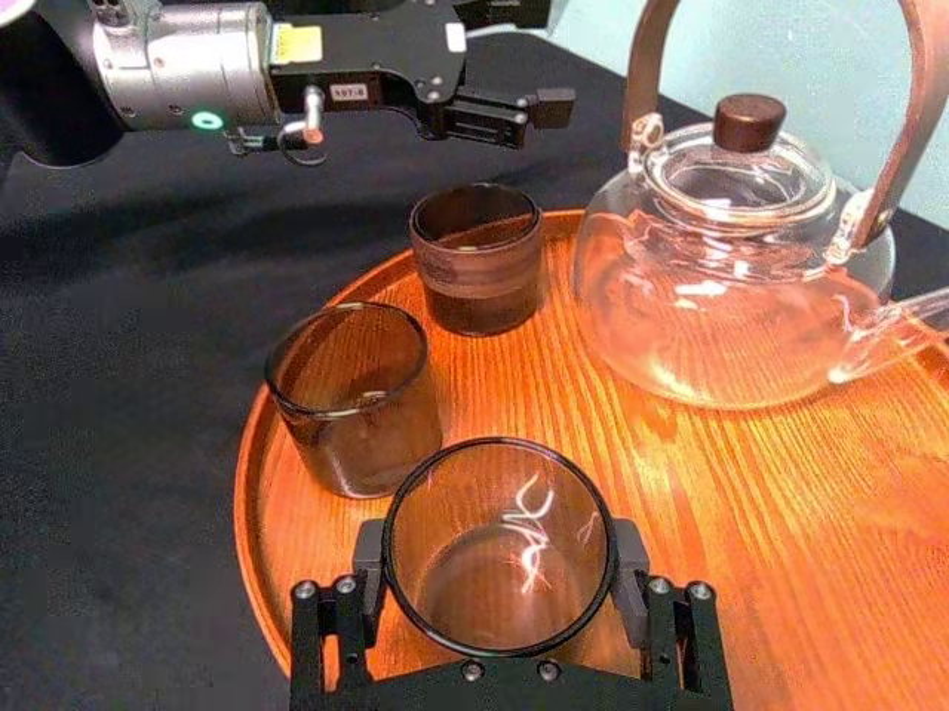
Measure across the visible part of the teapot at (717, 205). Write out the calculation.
Actual size: about 12.5 cm
Edge pixels: (589, 205), (896, 205)
Size in the image = 896 - 589 = 307 px
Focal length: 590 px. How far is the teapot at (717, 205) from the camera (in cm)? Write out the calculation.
Distance from the camera = focal length * actual size / size in the image = 590 * 12.5 / 307 = 24.0 cm
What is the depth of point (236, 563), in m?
0.24
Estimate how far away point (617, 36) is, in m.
0.61
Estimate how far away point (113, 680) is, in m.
0.21
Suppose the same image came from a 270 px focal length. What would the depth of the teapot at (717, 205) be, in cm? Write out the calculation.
Distance from the camera = focal length * actual size / size in the image = 270 * 12.5 / 307 = 11.0 cm
